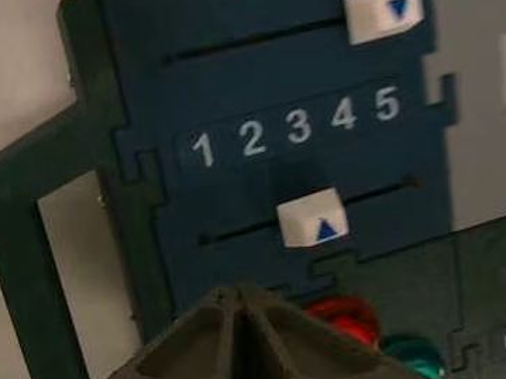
<question>Compared with the bottom slider at (313, 219), is the twin top slider at (384, 10) down or up in the picture?</question>
<answer>up</answer>
<question>So the gripper opens to 9 mm. Is the bottom slider at (313, 219) narrow enough for it?</question>
<answer>nope</answer>
<question>Does the twin top slider at (384, 10) need moving right or left to be centred horizontally in the frame?</question>
<answer>left</answer>
